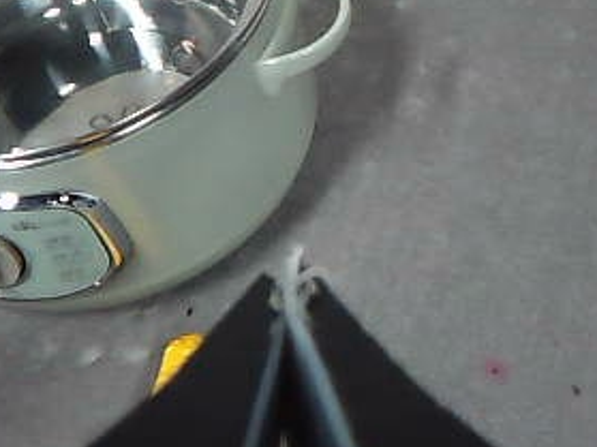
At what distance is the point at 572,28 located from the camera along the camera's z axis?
1.912ft

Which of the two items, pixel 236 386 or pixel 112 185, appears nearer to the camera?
pixel 236 386

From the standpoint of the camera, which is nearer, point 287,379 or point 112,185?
point 287,379

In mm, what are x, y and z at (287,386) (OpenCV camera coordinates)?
(-1, 19, 115)

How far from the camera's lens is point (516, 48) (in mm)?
582

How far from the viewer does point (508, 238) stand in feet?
1.661

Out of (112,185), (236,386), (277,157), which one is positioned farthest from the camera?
(277,157)

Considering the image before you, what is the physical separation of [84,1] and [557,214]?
297mm

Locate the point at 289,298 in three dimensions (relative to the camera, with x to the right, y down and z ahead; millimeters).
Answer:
(-1, 10, 131)

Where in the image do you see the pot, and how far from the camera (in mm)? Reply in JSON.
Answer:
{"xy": [78, 80], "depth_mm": 591}

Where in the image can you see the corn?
[178, 360]

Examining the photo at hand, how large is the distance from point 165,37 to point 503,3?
216mm

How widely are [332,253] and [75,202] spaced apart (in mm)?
153

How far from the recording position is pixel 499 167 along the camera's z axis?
532 millimetres

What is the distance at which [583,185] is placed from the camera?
1.699 feet

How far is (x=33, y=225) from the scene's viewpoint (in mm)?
427

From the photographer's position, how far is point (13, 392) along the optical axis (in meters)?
0.501

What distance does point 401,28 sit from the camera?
1.991ft

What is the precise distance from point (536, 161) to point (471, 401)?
14.5cm
